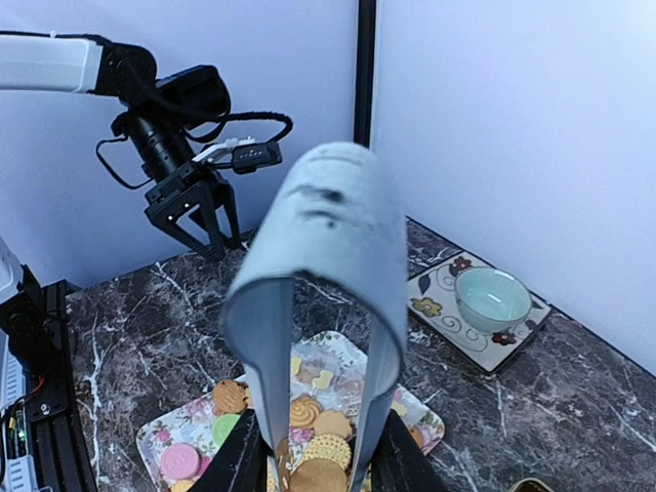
fingertips to the floral tray at (329, 351)	0.37 m
gripper tip distance to the golden cookie at (331, 422)	0.29 m
